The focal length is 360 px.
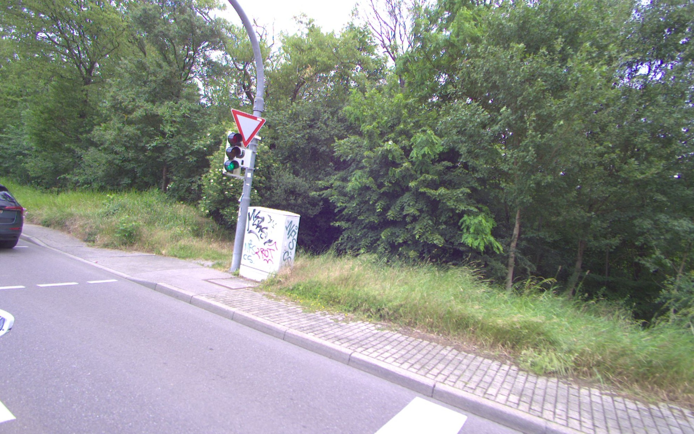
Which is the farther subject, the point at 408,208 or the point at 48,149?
the point at 48,149

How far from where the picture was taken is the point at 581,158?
7.16 meters

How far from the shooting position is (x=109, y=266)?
24.7 ft

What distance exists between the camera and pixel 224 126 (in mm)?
12341

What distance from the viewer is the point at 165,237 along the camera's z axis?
9.91 meters

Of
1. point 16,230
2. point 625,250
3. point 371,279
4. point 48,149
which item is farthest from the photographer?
point 48,149

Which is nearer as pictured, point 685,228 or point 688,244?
point 685,228

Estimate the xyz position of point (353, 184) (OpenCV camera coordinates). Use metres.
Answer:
(0.15, -1.17, 10.31)

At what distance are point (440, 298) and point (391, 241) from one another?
15.8 feet

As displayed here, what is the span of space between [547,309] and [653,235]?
191 inches

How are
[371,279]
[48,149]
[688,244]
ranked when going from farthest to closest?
[48,149] → [688,244] → [371,279]

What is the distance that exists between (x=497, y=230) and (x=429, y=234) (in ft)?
7.05

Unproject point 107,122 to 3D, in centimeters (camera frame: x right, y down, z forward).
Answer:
(-1216, -504, 1801)

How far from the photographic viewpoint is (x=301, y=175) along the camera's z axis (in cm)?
1319

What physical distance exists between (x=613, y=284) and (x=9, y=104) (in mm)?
38145

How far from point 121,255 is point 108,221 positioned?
1777 mm

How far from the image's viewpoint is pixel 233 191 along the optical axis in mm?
11945

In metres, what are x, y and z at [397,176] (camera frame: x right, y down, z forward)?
(1.38, -1.38, 10.15)

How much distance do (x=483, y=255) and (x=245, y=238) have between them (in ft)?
18.5

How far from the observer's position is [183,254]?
9.54 m

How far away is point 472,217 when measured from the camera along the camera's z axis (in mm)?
8736

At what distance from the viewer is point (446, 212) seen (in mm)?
9223

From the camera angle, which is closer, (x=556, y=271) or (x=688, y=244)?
(x=688, y=244)
